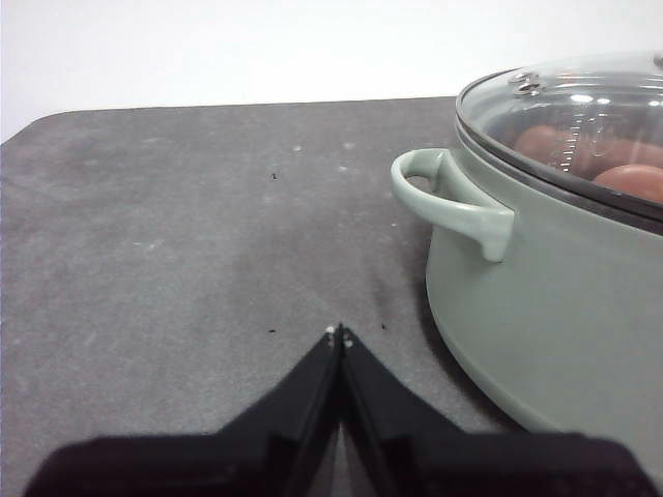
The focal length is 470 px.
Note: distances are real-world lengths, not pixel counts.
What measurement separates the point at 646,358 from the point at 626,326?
0.013m

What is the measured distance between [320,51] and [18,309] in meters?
0.547

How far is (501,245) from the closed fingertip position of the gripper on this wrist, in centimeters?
9.4

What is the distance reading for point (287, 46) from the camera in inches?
27.52

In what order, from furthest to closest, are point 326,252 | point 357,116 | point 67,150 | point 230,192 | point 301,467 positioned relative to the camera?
point 357,116 → point 67,150 → point 230,192 → point 326,252 → point 301,467

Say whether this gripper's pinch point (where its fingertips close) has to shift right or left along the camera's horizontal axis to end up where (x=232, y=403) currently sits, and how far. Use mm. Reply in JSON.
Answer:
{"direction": "left", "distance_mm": 58}

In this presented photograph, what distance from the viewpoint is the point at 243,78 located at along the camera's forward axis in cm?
71.7

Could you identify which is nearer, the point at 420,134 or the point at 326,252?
the point at 326,252

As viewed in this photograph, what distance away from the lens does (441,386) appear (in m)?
0.264

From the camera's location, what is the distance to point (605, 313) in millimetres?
169

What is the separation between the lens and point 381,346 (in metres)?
0.291

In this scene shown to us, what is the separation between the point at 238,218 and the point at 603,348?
0.323 m

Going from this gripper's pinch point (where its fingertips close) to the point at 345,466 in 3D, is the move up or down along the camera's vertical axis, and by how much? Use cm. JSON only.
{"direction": "down", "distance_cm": 7.6}

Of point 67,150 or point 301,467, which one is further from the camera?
point 67,150

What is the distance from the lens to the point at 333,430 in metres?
0.112

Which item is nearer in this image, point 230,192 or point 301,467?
point 301,467

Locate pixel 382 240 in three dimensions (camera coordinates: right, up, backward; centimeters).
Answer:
(3.6, 0.7, -39.3)

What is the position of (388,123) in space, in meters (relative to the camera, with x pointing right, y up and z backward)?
(0.067, 0.170, -0.635)

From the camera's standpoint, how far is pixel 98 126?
654 millimetres

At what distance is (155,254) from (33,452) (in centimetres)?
17.7

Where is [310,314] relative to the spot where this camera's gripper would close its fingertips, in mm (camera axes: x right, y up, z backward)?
(-19, -17, -184)

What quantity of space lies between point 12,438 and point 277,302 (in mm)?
163

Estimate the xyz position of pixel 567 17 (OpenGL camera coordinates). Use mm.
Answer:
(347, 354, -720)

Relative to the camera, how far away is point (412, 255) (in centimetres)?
37.3

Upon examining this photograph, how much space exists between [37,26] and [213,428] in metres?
0.671

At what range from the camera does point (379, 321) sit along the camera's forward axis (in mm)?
310

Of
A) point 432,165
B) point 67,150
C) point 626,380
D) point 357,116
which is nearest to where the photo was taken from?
point 626,380
